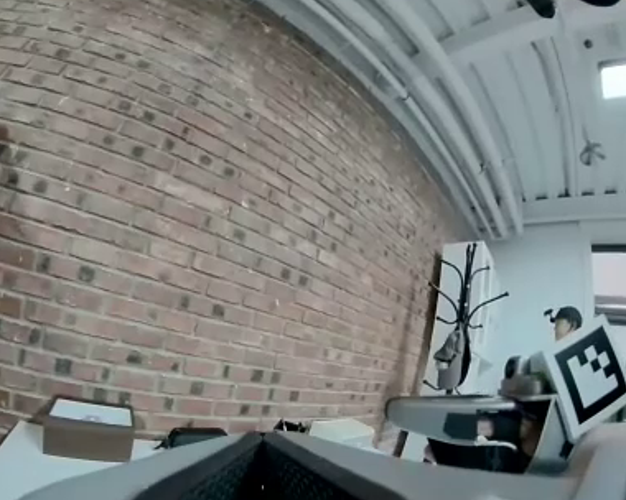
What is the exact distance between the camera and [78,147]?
18.11 inches

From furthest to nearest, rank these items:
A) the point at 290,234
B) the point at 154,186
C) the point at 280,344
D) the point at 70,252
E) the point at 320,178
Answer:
the point at 320,178, the point at 290,234, the point at 280,344, the point at 154,186, the point at 70,252

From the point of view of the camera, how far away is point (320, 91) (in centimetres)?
111.4

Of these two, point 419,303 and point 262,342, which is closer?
point 262,342

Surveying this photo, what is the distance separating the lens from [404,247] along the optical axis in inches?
55.63

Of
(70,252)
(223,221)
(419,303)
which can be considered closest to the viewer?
(70,252)

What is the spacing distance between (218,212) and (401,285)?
1038 mm

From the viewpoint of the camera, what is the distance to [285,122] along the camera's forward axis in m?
0.934

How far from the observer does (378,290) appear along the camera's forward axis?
1.192 m

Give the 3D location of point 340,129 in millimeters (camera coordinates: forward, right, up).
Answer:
(1157, 134, 557)

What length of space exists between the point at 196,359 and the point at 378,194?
1.109m

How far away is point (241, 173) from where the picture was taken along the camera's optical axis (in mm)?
772

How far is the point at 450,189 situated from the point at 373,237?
4.581ft

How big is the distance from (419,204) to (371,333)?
0.922 m

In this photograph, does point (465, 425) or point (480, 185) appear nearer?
point (465, 425)

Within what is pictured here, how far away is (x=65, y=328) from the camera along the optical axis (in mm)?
376

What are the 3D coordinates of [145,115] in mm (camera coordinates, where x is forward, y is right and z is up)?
(591, -440, 406)

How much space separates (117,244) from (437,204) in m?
1.965

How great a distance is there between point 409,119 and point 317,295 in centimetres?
140.6

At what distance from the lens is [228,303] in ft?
2.218

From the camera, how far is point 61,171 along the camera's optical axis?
42.7 centimetres

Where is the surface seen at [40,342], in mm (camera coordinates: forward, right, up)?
(328, -611, -175)

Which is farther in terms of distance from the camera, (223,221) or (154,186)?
(223,221)
